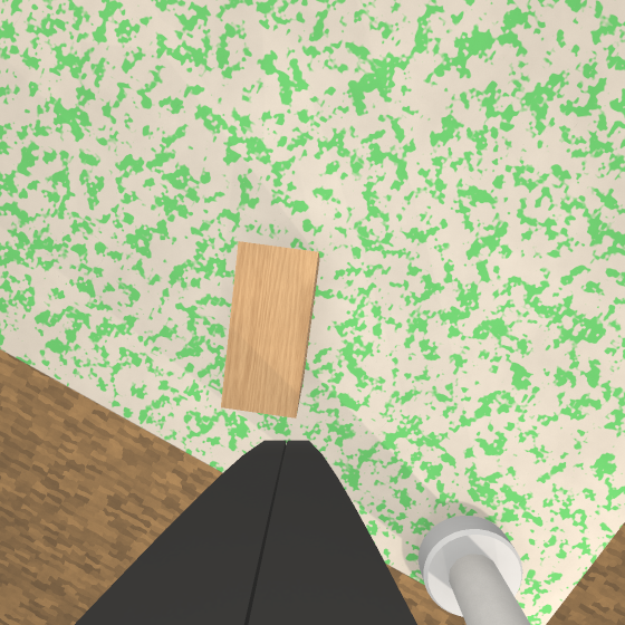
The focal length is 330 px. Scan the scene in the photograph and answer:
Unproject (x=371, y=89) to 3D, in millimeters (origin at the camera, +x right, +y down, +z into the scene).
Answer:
(49, -186, 276)

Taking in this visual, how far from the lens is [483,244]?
0.287 meters

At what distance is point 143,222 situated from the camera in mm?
295

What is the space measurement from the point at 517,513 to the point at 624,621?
5.222 ft

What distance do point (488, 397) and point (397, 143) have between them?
9.44 inches

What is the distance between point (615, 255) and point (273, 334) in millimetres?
301

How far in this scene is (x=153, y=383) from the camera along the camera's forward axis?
31.1 centimetres

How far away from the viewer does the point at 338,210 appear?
0.288 meters

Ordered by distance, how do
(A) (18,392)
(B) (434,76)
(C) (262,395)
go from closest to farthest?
(C) (262,395)
(B) (434,76)
(A) (18,392)

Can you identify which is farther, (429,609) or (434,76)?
(429,609)

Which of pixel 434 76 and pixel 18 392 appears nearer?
pixel 434 76

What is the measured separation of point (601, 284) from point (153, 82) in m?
0.423

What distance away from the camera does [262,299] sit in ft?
0.707

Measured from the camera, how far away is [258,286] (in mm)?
215

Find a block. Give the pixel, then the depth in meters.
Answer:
[269, 328], 0.218 meters

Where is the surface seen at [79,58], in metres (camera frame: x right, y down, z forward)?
(-0.198, -0.216, 0.281)

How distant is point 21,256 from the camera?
30.2cm

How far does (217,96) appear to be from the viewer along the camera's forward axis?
281 mm
